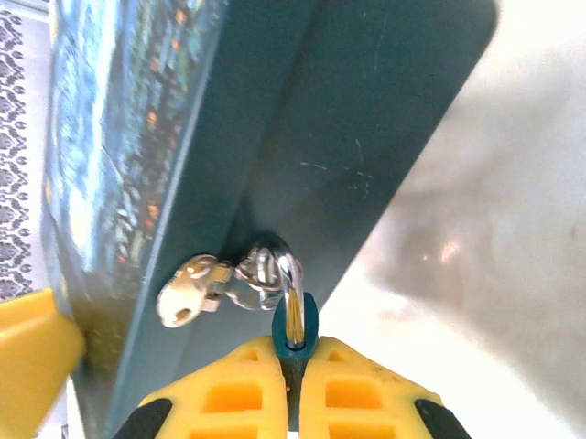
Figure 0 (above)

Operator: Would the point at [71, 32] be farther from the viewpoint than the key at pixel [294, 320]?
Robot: yep
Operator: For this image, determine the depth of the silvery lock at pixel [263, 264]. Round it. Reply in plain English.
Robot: The silvery lock at pixel [263, 264] lies at roughly 9cm from the camera.
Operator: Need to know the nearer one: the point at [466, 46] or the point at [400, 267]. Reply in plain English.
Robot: From the camera's viewpoint, the closer of the point at [466, 46] and the point at [400, 267] is the point at [466, 46].
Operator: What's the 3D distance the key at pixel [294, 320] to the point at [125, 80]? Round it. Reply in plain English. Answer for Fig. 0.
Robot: distance from the key at pixel [294, 320] to the point at [125, 80] is roughly 7cm
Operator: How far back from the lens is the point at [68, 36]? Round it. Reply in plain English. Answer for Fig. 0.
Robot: The distance from the camera to the point at [68, 36] comes out to 11cm.
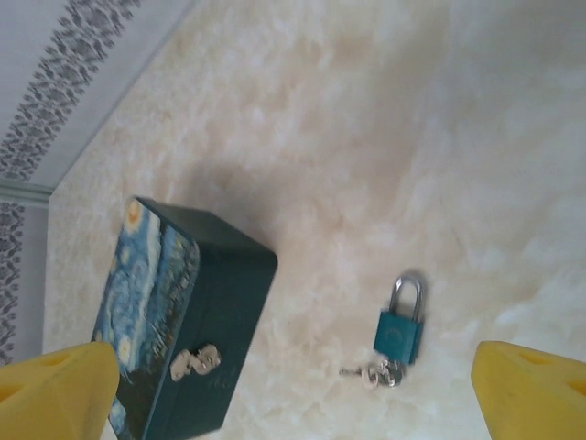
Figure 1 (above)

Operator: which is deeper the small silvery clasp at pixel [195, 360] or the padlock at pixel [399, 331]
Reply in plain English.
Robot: Comparing the padlock at pixel [399, 331] and the small silvery clasp at pixel [195, 360], the more distant object is the small silvery clasp.
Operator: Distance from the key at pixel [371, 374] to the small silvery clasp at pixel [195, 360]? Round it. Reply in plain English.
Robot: The distance of the small silvery clasp at pixel [195, 360] from the key at pixel [371, 374] is about 12cm.
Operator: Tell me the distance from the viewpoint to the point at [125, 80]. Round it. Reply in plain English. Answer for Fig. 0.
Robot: Looking through the camera, the point at [125, 80] is about 8cm away.
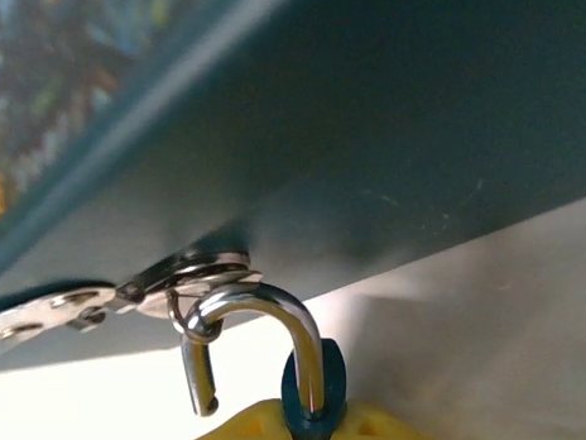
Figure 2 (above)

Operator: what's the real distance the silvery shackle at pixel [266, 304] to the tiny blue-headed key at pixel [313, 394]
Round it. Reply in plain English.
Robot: A straight line from the silvery shackle at pixel [266, 304] to the tiny blue-headed key at pixel [313, 394] would be 2cm long.
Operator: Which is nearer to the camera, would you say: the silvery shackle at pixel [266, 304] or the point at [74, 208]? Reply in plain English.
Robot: Between the silvery shackle at pixel [266, 304] and the point at [74, 208], the one that comes first in depth is the point at [74, 208].
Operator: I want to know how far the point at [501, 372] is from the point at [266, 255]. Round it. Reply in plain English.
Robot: A straight line from the point at [501, 372] to the point at [266, 255] would be 5cm long.
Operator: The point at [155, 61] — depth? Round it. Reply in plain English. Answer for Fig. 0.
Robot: In camera coordinates, the point at [155, 61] has a depth of 7cm.
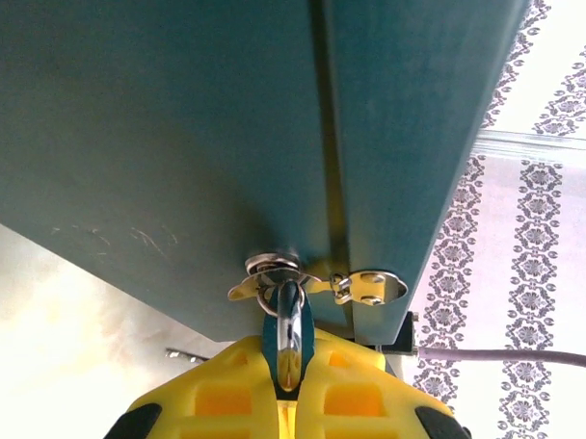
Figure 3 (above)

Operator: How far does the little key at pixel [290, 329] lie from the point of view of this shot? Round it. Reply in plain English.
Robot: In camera coordinates, the little key at pixel [290, 329] has a depth of 7cm.
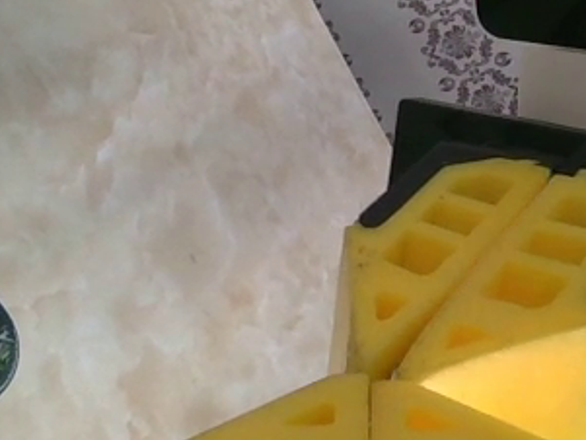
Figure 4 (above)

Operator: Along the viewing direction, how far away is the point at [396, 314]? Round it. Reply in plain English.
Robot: The camera depth at the point at [396, 314] is 11cm.
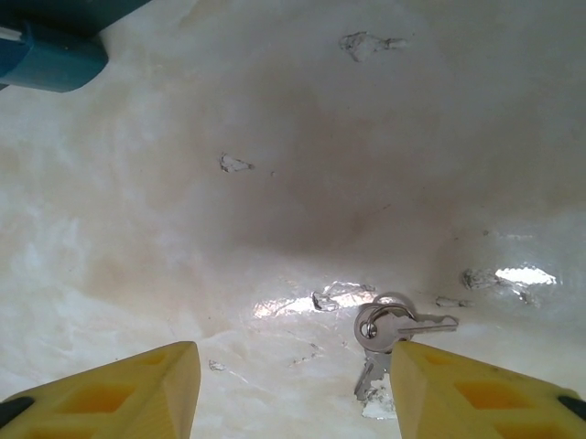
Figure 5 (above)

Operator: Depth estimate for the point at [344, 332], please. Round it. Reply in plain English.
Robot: The z-distance from the camera to the point at [344, 332] is 12cm.
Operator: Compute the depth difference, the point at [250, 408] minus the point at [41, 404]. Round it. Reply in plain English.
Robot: In this image, the point at [250, 408] is behind the point at [41, 404] by roughly 8cm.
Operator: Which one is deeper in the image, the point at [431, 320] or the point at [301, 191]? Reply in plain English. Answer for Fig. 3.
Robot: Checking the point at [301, 191] against the point at [431, 320], the farther from the camera turns out to be the point at [431, 320].
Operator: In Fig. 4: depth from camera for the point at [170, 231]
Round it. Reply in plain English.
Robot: The point at [170, 231] sits 39cm from the camera.
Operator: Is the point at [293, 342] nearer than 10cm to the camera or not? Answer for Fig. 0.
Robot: yep
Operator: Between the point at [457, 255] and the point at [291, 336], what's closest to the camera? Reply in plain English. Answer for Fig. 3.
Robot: Of the point at [457, 255] and the point at [291, 336], the shallower in depth is the point at [291, 336].
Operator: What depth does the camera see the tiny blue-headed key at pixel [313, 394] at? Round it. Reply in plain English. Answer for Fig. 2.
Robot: The estimated depth of the tiny blue-headed key at pixel [313, 394] from the camera is 8cm.
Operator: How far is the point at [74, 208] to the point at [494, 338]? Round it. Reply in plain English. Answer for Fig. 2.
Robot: As the crow flies, the point at [74, 208] to the point at [494, 338] is 7cm.
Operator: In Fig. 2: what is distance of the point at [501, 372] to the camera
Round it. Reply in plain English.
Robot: The point at [501, 372] has a depth from the camera of 8cm.
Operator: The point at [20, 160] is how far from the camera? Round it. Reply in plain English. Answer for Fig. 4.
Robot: The point at [20, 160] sits 33cm from the camera.
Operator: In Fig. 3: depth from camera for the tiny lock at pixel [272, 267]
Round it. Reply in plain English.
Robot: The camera depth at the tiny lock at pixel [272, 267] is 8cm.
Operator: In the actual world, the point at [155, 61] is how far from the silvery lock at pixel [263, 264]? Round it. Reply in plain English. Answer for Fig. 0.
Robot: A straight line from the point at [155, 61] to the silvery lock at pixel [263, 264] would be 5cm long.
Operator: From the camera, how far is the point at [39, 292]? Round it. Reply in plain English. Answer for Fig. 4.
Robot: Looking through the camera, the point at [39, 292] is about 32cm away.
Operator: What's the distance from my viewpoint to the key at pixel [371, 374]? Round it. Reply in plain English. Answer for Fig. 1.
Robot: From where the picture was taken, the key at pixel [371, 374] is about 22cm away.
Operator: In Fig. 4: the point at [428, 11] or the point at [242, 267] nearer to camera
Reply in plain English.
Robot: From the camera's viewpoint, the closer of the point at [428, 11] and the point at [242, 267] is the point at [242, 267].
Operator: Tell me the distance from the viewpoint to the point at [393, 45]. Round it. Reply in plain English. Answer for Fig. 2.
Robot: Looking through the camera, the point at [393, 45] is about 4cm away.
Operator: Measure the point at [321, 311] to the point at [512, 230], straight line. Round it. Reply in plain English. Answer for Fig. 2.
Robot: The point at [512, 230] lies at a distance from the point at [321, 311] of about 5cm.
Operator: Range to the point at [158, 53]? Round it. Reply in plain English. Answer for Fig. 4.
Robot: The point at [158, 53] lies at roughly 42cm from the camera.
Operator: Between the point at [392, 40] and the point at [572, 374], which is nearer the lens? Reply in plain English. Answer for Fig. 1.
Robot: The nearer to the camera, of the point at [572, 374] and the point at [392, 40], is the point at [572, 374].
